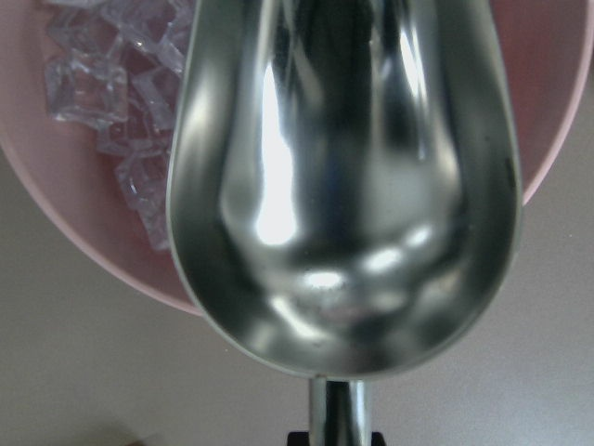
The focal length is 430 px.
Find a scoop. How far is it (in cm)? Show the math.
Position in the image: (345, 192)
Edges: (169, 223), (518, 223)
Size in pixels = 518 - 169 = 349 px
True size: about 11.0 cm
Distance from the camera = focal length * true size / size in pixels = 430 * 11.0 / 349 = 13.6 cm
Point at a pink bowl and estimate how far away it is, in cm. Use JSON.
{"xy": [541, 90], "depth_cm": 16.3}
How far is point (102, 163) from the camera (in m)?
0.181
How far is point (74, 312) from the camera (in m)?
0.261
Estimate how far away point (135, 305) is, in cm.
26.1
